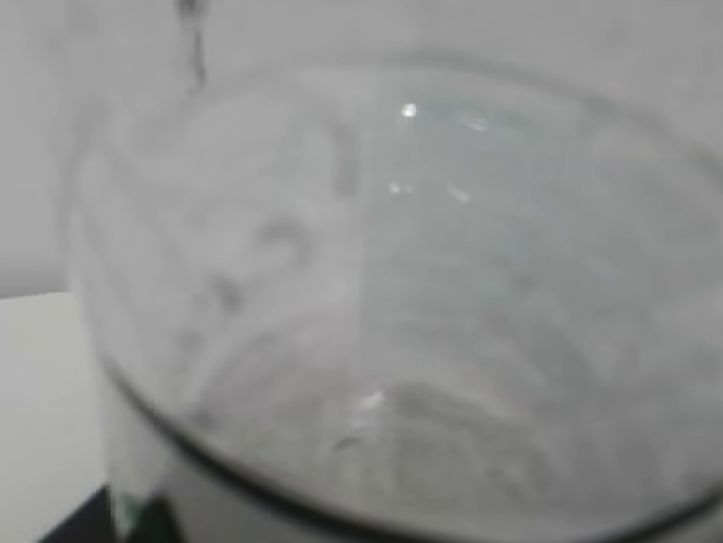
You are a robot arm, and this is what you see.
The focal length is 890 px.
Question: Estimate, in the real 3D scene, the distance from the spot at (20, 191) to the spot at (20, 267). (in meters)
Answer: roughly 0.038 m

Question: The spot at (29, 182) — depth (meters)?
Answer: roughly 0.352 m

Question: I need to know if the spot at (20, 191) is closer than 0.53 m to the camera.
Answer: yep

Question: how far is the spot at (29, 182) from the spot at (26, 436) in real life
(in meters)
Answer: roughly 0.098 m

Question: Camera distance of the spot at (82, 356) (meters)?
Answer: roughly 0.357 m

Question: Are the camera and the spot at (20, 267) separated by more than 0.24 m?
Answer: yep

